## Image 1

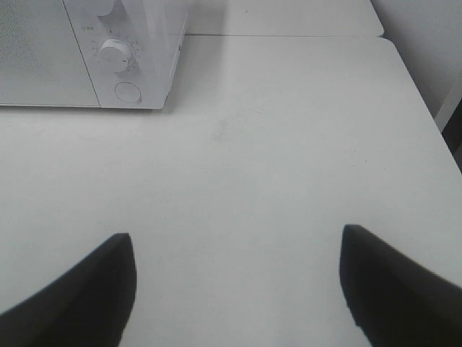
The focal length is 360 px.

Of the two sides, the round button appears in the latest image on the left.
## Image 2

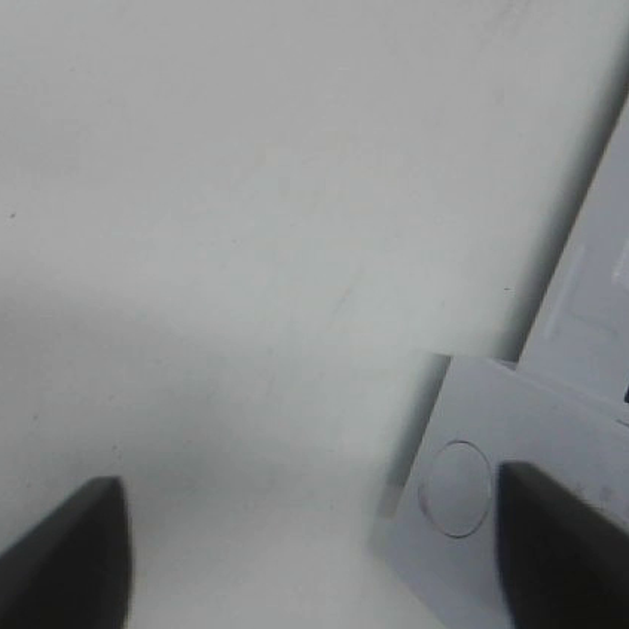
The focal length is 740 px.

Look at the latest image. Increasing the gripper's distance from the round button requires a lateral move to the left.
